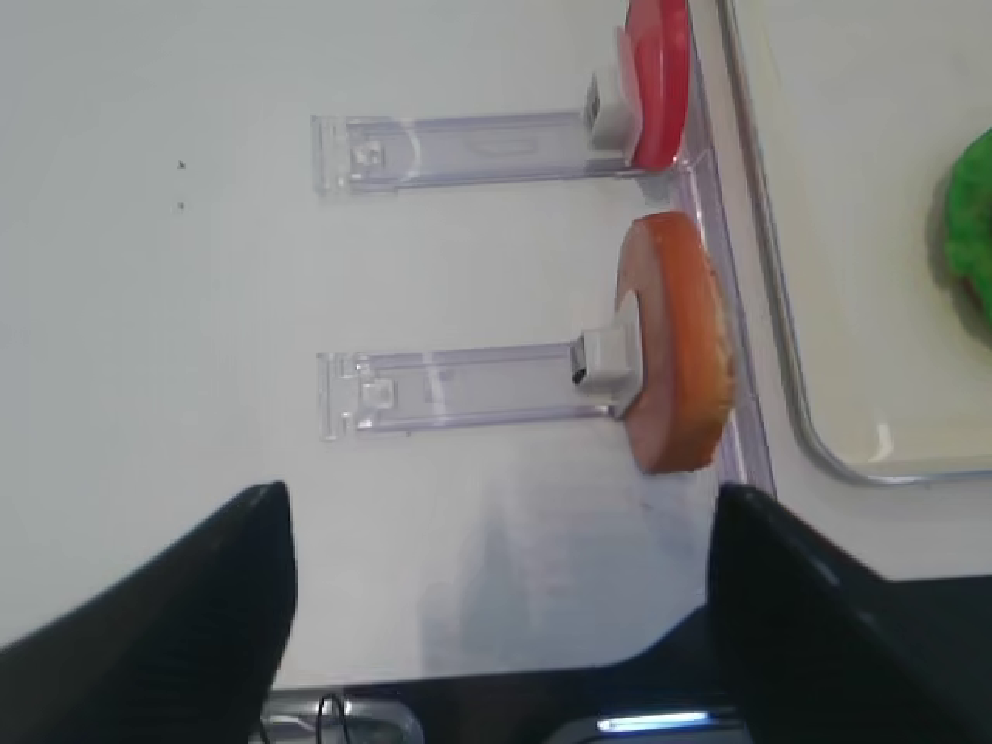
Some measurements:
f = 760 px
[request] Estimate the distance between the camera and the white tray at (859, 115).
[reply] About 36.8 cm from the camera.
